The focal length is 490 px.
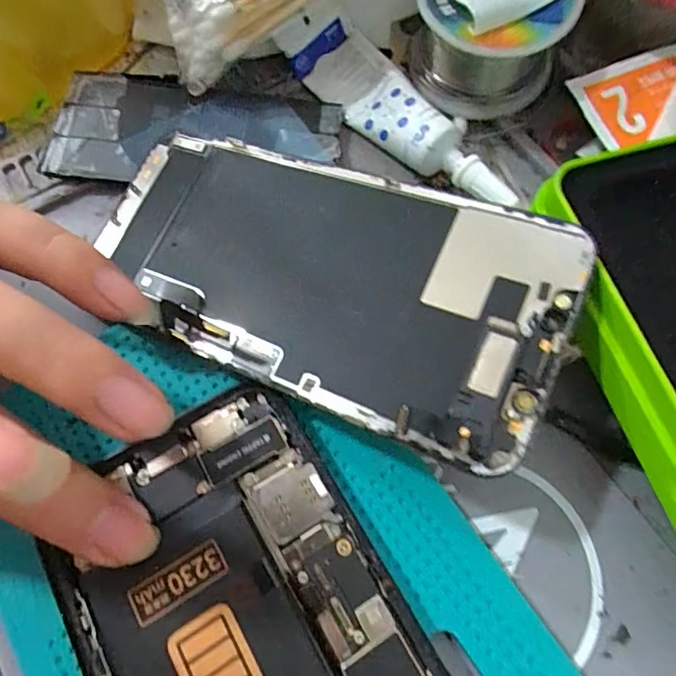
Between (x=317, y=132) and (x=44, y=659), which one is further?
(x=317, y=132)

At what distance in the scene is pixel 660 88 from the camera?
0.563 ft

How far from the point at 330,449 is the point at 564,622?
7.7cm

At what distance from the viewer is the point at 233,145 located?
0.527 ft

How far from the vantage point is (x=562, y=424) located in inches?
5.86

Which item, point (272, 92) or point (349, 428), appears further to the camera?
point (272, 92)

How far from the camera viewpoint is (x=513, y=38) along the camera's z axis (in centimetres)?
16.0

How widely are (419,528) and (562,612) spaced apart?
0.044 metres

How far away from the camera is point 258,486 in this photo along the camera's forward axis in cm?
13.0

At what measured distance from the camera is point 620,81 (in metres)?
0.174

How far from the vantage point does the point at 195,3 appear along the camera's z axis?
0.539ft

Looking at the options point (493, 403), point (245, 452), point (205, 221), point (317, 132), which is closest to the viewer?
point (493, 403)

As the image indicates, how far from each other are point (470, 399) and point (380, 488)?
0.130 ft

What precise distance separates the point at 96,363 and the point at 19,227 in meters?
0.043

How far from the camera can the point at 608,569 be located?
0.439 ft

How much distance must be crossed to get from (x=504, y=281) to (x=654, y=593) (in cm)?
9.4

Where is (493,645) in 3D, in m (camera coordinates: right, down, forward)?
(0.039, 0.078, 0.123)

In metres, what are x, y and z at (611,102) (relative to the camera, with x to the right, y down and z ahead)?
(0.096, -0.082, 0.170)

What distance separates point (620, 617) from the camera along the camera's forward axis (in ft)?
0.426

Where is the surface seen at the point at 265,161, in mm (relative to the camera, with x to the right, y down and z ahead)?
(-23, -57, 156)

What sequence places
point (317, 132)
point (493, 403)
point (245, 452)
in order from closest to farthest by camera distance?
point (493, 403), point (245, 452), point (317, 132)

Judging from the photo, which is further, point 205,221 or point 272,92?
point 272,92

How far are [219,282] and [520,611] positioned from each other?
12.4 centimetres
